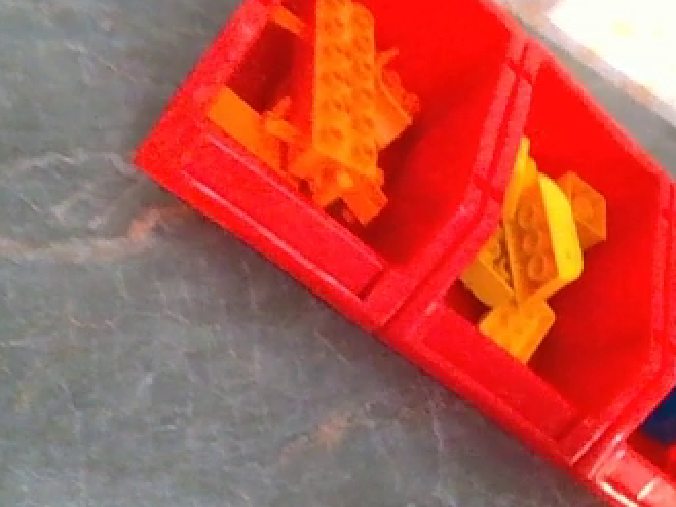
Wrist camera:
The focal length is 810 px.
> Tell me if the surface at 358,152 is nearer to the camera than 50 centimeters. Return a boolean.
True
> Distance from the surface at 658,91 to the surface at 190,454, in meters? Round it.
Roughly 0.56 meters.
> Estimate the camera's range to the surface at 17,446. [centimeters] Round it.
Roughly 27 centimeters.
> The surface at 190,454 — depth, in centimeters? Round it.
Roughly 30 centimeters.
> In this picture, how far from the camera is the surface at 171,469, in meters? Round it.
Roughly 0.29 meters.
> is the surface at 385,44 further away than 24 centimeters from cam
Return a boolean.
True
